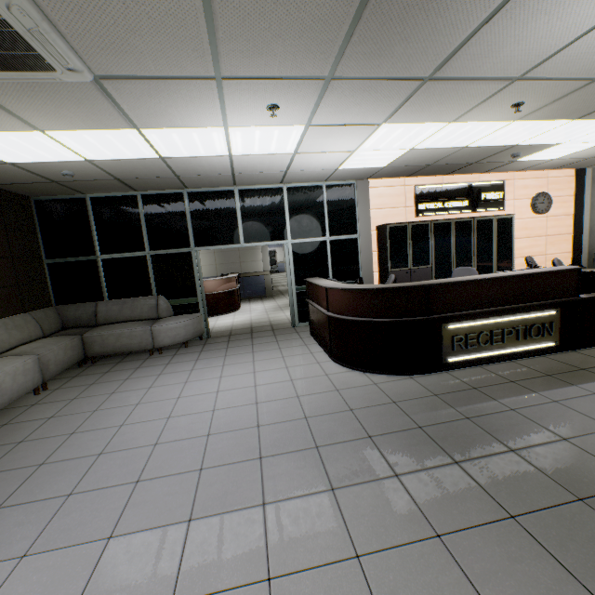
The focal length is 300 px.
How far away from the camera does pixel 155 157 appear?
436 centimetres

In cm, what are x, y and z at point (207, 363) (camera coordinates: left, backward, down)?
(153, -509, 114)

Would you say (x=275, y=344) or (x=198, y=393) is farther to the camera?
(x=275, y=344)

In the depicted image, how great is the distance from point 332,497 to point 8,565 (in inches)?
79.9

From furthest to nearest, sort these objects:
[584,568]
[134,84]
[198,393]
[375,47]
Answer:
1. [198,393]
2. [134,84]
3. [375,47]
4. [584,568]

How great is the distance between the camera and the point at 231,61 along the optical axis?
240cm

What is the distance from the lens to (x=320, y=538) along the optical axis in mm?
1801

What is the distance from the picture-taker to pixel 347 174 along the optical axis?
248 inches

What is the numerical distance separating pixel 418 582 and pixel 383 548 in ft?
0.75

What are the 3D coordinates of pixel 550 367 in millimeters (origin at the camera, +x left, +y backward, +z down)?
(-3237, -3801, 897)

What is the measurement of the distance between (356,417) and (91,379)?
433 cm

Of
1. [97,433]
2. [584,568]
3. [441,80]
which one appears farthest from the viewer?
[97,433]

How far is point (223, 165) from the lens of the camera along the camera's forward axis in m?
4.96

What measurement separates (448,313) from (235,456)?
304 cm

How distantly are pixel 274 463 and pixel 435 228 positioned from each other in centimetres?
625

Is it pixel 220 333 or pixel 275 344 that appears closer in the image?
pixel 275 344

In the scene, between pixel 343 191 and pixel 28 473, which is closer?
pixel 28 473

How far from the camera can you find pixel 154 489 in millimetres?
2320

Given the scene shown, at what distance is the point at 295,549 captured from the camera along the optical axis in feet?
5.73

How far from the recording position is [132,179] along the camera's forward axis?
5.34 metres

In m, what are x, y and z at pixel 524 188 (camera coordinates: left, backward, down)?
(-5.88, -7.70, -2.83)

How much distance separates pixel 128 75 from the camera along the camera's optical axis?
2.48 m

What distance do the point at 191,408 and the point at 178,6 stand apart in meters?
3.62
